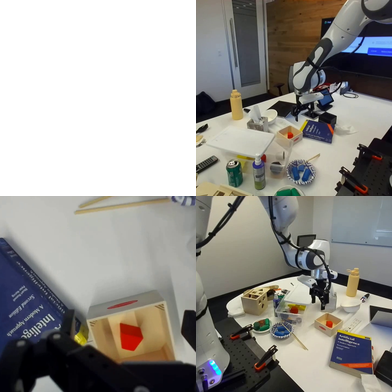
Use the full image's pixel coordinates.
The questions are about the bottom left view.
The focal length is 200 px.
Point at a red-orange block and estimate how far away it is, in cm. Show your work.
Pixel: (131, 336)
Edge pixels: (131, 325), (131, 350)
Span in the image = 350 - 325 = 25 px
Actual span ≈ 4.8 cm
Depth = focal length * actual span / span in the image = 200 * 4.8 / 25 = 38.4 cm
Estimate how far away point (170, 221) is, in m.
0.337
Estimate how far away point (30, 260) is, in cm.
37.4
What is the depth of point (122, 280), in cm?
37.3
